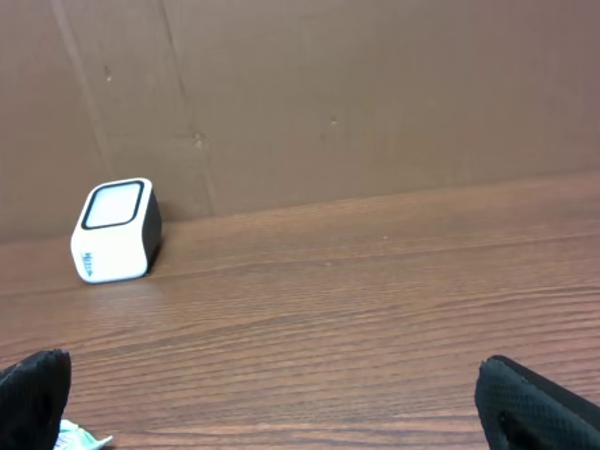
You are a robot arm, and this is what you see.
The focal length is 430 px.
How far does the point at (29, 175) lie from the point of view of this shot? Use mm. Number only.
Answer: 633
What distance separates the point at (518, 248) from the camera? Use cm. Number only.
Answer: 46.4
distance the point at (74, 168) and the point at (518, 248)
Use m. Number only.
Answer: 0.602
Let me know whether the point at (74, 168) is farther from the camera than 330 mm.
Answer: yes
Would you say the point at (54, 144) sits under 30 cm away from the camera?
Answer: no
